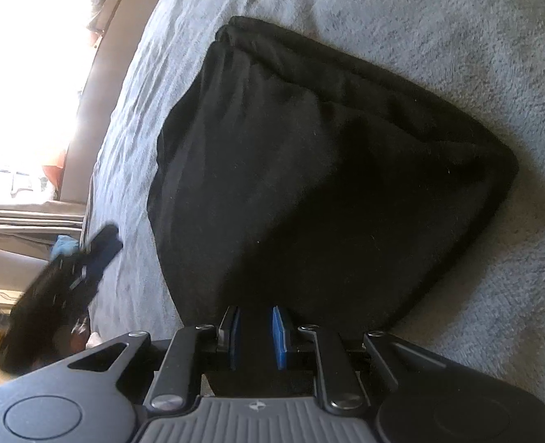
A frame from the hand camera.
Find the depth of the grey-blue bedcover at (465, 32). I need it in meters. ~0.095 metres
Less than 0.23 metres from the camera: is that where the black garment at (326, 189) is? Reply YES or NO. YES
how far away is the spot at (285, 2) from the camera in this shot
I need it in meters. ~0.188 metres
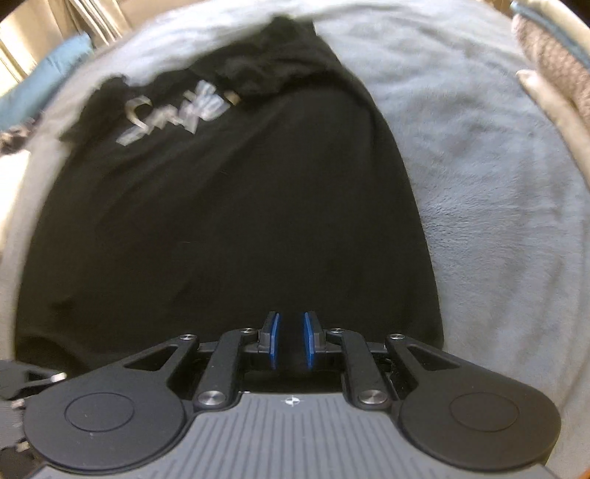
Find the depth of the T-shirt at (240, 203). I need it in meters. ~0.224 metres
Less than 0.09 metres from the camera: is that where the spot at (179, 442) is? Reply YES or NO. YES
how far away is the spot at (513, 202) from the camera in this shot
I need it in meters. ~0.185 metres
